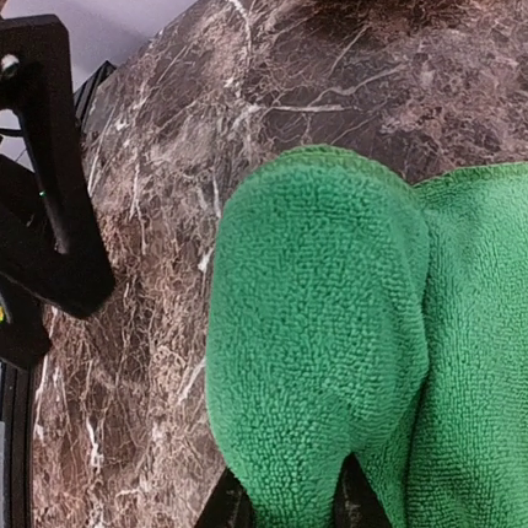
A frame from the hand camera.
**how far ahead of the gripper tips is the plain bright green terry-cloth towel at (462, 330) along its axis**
2.2 cm

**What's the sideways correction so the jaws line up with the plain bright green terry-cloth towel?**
4.4 cm to the right

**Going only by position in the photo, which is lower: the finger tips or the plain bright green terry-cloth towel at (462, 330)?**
the finger tips

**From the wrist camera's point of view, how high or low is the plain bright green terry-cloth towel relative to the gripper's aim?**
2.7 cm up

